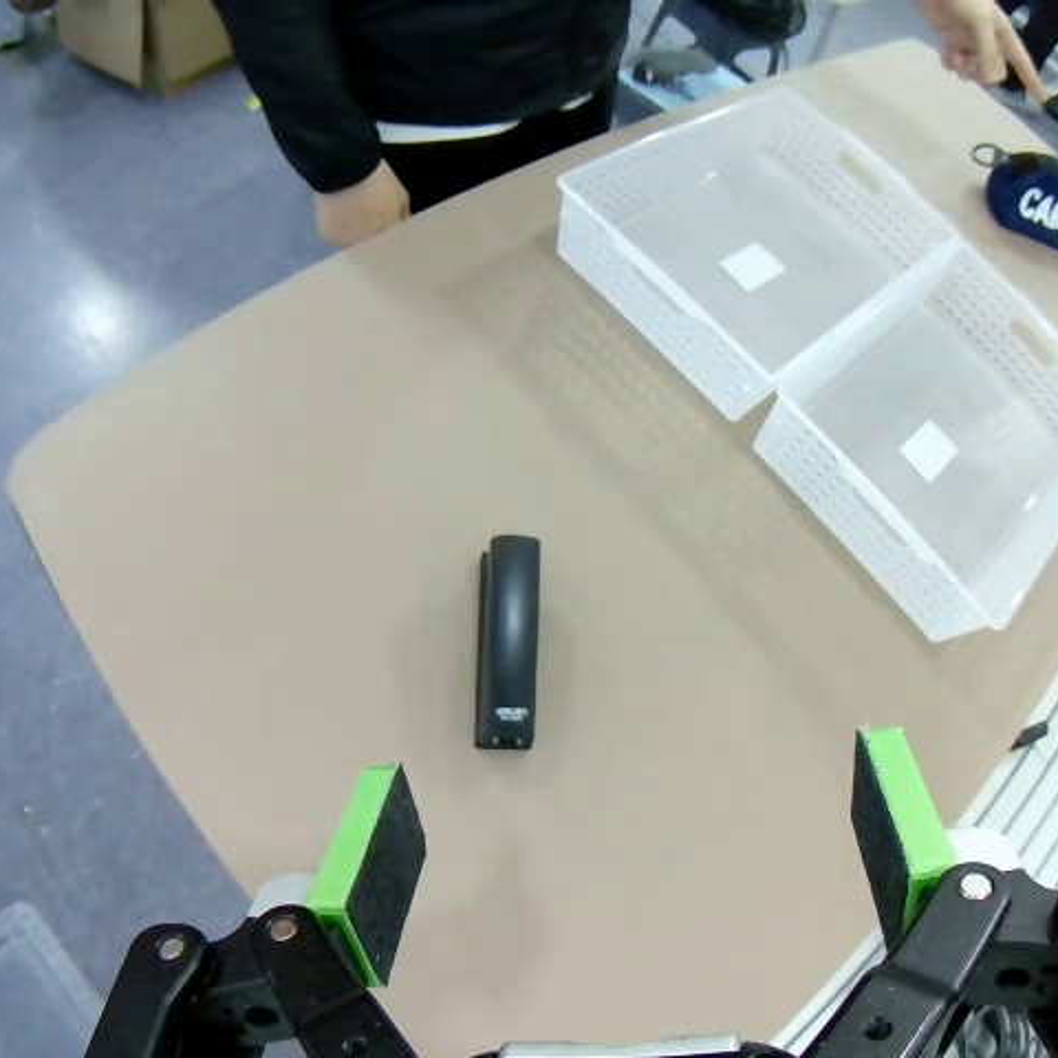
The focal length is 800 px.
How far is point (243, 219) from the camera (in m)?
1.695
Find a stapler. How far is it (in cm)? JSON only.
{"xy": [508, 646], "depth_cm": 42.0}
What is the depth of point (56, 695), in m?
1.222
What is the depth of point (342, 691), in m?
0.444
